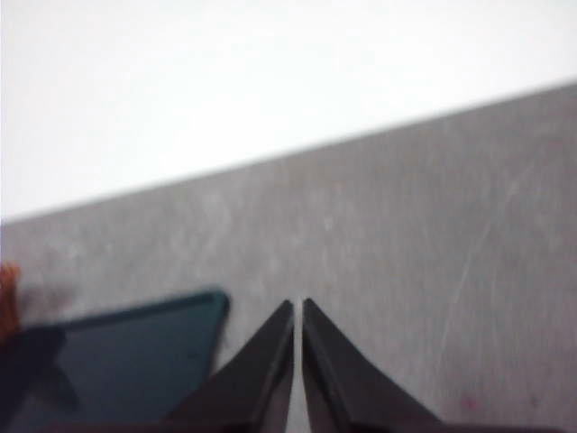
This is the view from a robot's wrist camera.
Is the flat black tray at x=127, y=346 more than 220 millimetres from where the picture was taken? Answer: yes
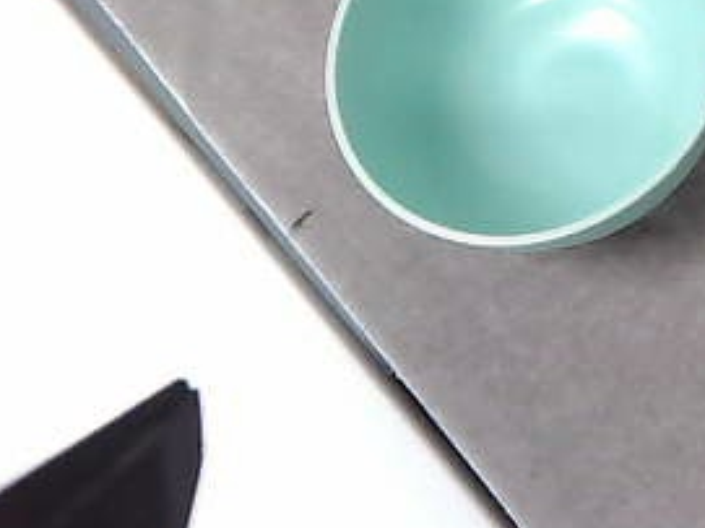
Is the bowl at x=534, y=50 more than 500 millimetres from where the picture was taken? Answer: no
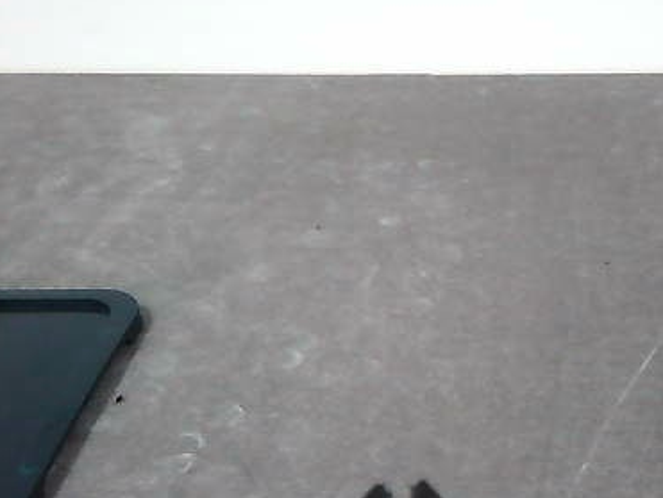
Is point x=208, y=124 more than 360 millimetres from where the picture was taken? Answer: yes
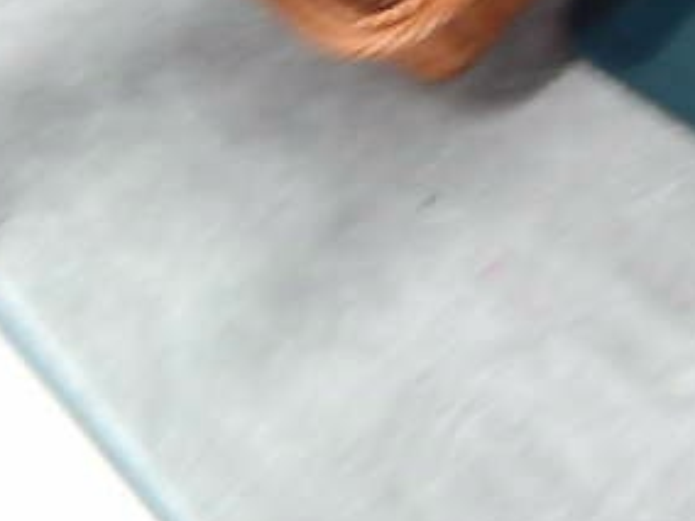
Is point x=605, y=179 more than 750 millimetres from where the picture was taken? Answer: no
